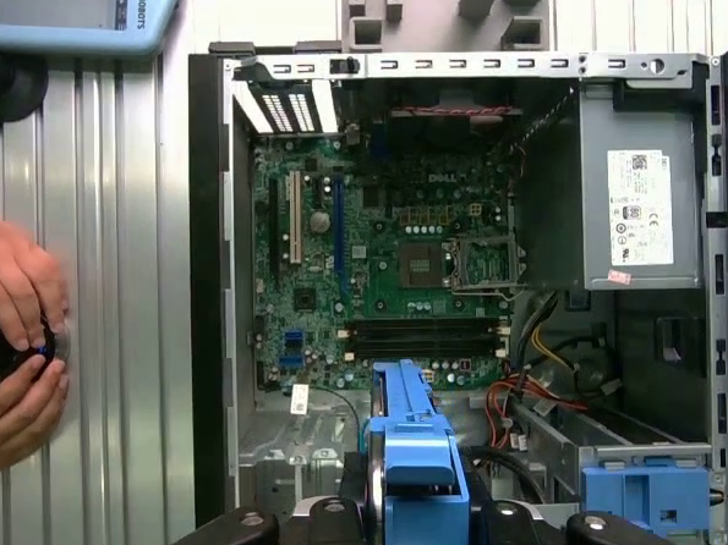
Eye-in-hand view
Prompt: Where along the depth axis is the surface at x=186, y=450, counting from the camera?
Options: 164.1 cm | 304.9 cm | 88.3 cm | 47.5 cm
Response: 47.5 cm

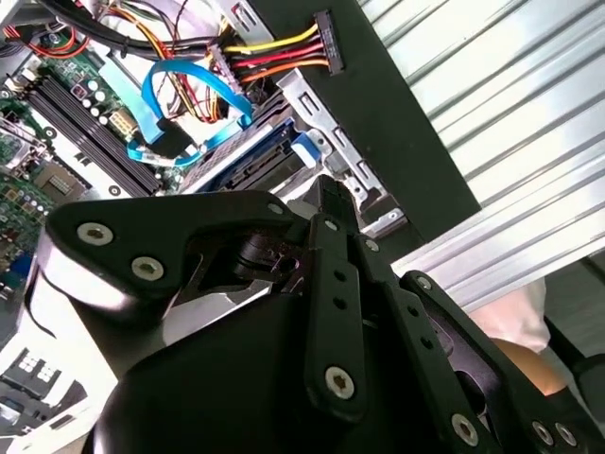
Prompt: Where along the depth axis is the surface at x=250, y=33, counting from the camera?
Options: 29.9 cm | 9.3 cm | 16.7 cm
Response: 16.7 cm

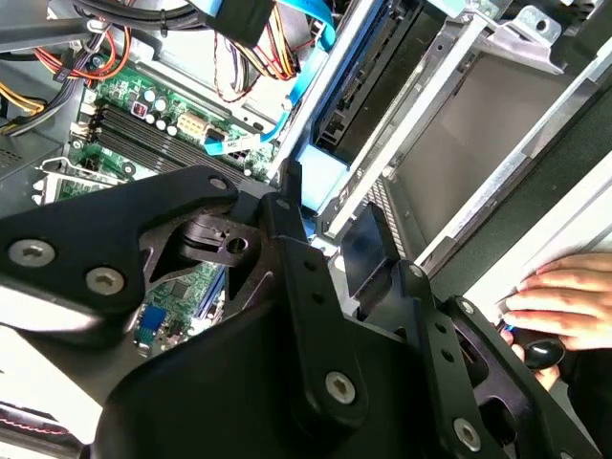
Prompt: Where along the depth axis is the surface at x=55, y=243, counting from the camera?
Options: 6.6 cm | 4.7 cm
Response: 6.6 cm

